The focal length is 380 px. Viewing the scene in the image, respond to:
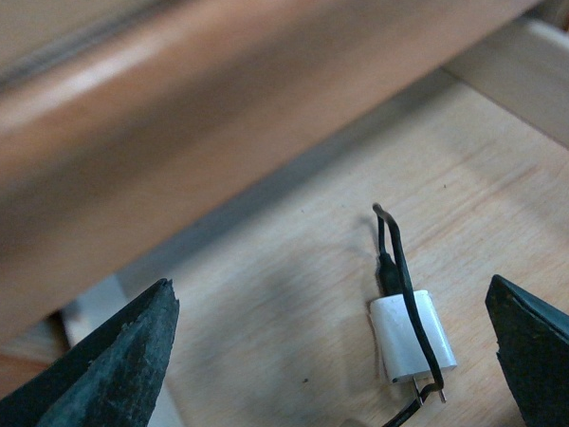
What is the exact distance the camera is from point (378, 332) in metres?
0.226

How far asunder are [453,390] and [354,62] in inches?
7.20

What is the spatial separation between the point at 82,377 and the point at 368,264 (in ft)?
0.727

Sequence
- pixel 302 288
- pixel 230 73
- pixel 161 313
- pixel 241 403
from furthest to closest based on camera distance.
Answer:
pixel 302 288
pixel 241 403
pixel 230 73
pixel 161 313

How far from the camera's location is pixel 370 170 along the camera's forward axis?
298 mm

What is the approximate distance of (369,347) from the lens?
235 mm

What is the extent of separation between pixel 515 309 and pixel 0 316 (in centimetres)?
17.5

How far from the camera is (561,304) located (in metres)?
0.224

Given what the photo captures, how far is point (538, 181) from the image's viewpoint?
0.269m

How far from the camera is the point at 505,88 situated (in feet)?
0.967

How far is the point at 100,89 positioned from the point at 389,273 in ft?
0.681

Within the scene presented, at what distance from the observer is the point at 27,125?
9.7 cm

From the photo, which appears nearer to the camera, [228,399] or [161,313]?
[161,313]

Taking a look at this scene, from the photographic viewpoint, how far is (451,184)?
0.916ft

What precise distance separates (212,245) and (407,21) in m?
0.195

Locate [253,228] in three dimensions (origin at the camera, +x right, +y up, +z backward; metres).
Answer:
(-0.023, -0.011, -0.288)

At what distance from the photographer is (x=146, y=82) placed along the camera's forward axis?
4.11 inches

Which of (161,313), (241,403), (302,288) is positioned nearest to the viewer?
(161,313)

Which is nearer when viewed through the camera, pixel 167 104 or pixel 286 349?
pixel 167 104

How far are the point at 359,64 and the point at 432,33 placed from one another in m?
0.043

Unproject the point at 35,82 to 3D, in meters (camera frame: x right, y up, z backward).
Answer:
(-0.066, 0.035, -0.101)

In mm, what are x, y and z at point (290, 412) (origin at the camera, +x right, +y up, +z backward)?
(4, -119, -223)
